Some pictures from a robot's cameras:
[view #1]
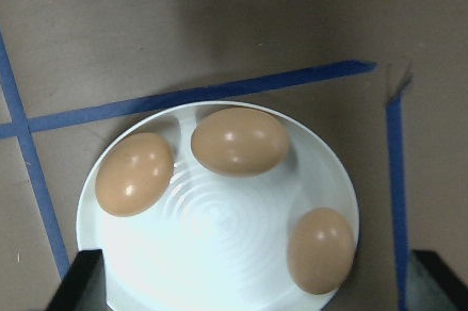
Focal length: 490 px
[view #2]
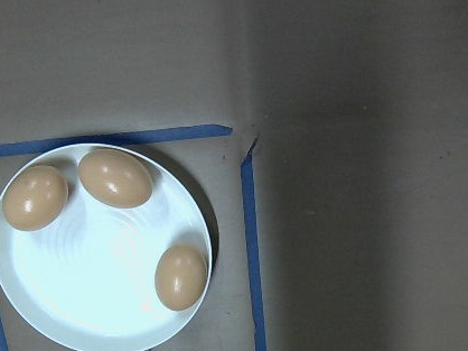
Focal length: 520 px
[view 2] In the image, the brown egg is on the left.
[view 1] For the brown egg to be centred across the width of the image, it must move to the right.
